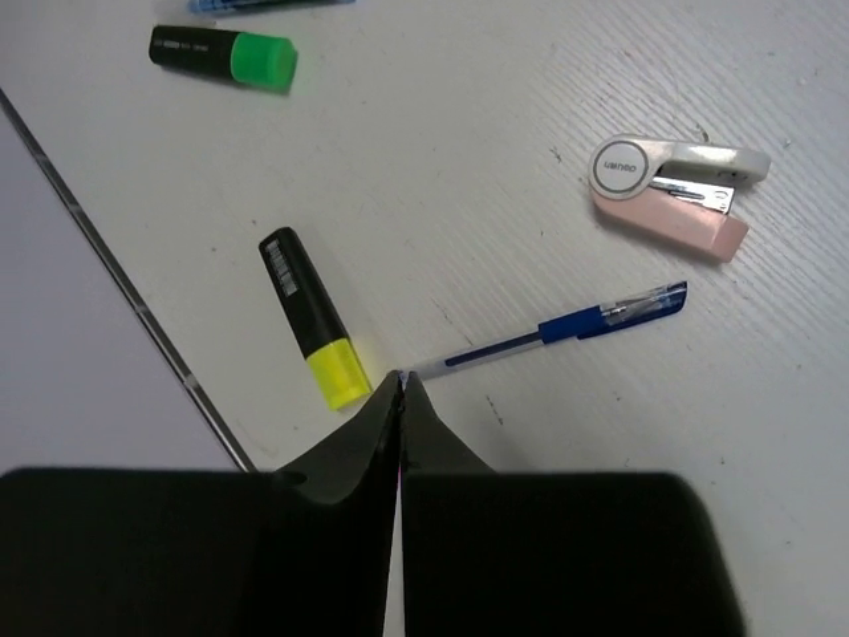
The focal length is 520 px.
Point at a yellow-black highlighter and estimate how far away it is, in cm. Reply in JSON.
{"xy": [323, 339], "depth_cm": 27.8}
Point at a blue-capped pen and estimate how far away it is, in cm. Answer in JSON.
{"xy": [661, 301], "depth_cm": 22.3}
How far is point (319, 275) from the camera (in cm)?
29.3
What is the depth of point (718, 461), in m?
0.22
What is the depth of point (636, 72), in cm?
22.7
